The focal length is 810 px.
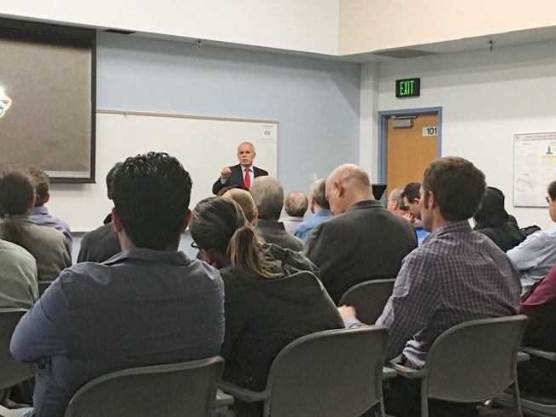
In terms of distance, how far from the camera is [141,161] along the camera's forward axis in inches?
81.8

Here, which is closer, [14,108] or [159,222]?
[159,222]

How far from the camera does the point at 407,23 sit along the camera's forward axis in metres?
8.22

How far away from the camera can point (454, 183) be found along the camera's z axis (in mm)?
2802

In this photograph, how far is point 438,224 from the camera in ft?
9.27

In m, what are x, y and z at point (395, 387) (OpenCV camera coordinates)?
(0.40, 0.61, 2.75)

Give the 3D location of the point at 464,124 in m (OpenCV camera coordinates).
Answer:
(2.03, -0.92, 8.71)

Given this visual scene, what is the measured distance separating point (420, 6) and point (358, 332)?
6.42m

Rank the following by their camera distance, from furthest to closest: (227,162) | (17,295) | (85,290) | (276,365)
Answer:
(227,162)
(17,295)
(276,365)
(85,290)

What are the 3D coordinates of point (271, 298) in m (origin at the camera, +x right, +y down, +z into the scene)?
(-0.02, 0.26, 2.35)

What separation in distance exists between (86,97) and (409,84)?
12.2 feet

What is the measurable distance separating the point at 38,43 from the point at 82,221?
1650 mm

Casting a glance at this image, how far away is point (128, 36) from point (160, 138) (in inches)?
40.4

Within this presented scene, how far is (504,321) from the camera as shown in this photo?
256cm

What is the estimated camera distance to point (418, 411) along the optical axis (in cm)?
267

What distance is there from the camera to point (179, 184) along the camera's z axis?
82.0 inches

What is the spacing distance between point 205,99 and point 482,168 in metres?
3.04

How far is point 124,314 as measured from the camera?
76.3 inches

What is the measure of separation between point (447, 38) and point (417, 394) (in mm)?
5868

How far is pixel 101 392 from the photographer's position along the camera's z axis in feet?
6.09

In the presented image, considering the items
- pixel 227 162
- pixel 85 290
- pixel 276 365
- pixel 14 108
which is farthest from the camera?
pixel 227 162

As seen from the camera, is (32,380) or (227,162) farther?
(227,162)
